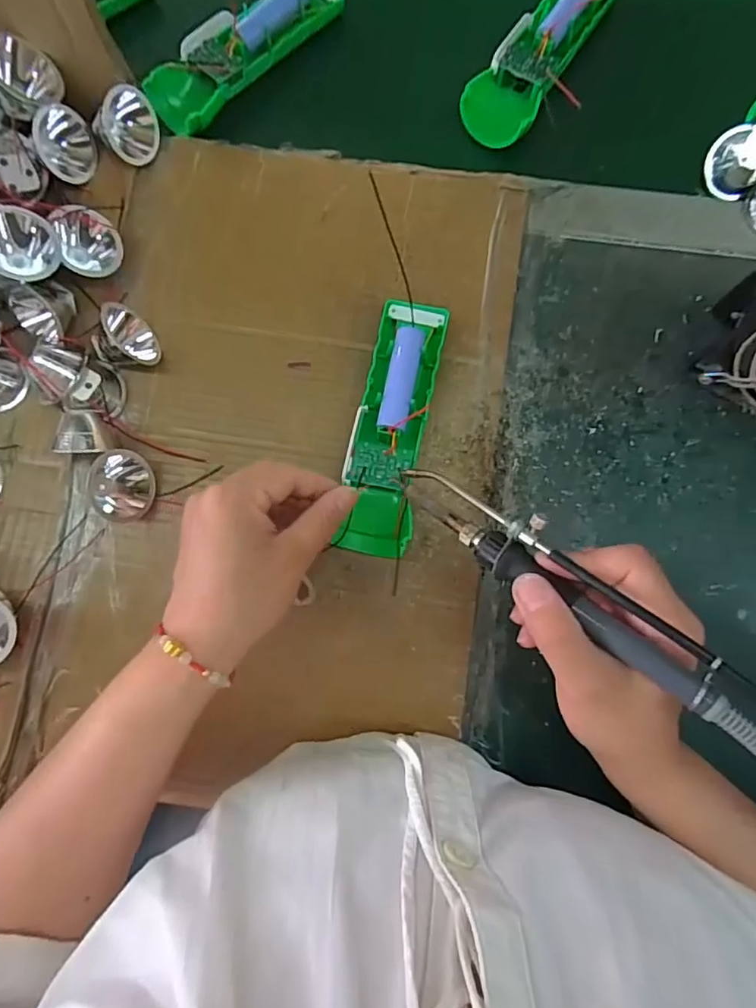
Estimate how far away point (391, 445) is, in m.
0.32
